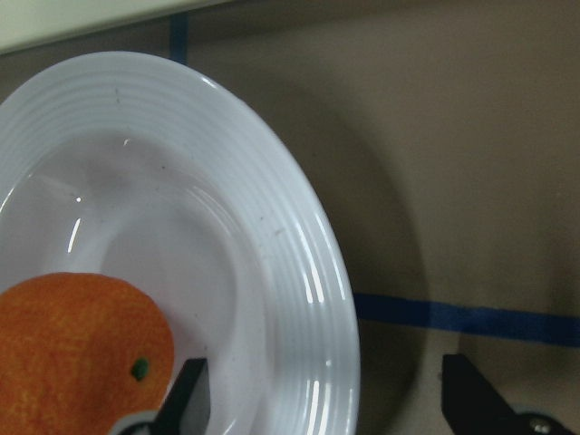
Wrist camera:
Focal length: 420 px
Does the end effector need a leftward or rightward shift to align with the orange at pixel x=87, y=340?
Left for the orange at pixel x=87, y=340.

